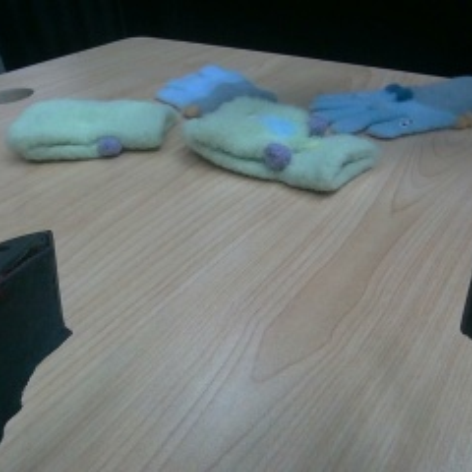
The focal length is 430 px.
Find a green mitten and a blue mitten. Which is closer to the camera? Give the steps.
Green mitten: at (63, 130), depth ≈ 29.3 cm
Blue mitten: at (209, 87), depth ≈ 37.4 cm
Comparison: 29.3 < 37.4
Answer: green mitten
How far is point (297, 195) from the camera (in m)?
0.25
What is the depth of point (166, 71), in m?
0.46
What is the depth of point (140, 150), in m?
0.31
